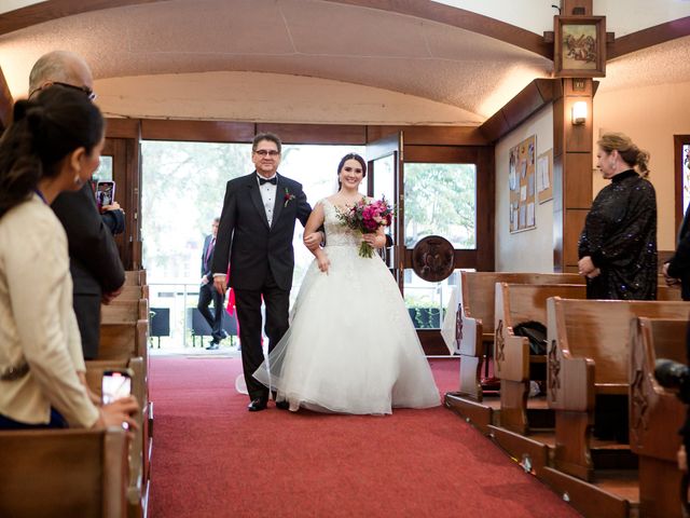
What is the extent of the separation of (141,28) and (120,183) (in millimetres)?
2081

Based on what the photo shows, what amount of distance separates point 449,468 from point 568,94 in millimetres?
4781

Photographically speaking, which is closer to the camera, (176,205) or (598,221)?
(598,221)

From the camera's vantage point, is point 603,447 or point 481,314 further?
point 481,314

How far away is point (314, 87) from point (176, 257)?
23.8 feet

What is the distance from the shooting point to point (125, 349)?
3.12 metres

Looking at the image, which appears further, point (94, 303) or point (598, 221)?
point (598, 221)

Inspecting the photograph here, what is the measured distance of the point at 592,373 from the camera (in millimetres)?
3338

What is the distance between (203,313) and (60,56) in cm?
818

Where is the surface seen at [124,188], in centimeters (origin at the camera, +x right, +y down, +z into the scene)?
(-252, -81, 965)

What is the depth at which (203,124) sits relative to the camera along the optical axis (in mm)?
9781

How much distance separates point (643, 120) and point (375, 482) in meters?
6.84

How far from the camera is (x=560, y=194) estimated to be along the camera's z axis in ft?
25.3

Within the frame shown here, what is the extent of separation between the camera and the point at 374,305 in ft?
18.3

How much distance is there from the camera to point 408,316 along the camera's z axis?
5766 mm

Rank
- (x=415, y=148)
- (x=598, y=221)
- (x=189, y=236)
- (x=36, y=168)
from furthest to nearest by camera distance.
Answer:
1. (x=189, y=236)
2. (x=415, y=148)
3. (x=598, y=221)
4. (x=36, y=168)

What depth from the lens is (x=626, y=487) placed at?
3316 millimetres

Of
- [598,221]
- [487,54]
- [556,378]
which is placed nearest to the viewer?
[556,378]

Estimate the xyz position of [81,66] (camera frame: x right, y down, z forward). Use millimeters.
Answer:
(-870, -635, 2781)

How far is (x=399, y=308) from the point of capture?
572 centimetres

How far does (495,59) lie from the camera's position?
8.39 meters

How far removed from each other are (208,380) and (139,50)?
3.65 meters

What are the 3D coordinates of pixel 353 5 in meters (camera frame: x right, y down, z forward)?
(0.07, -2.28, 7.60)
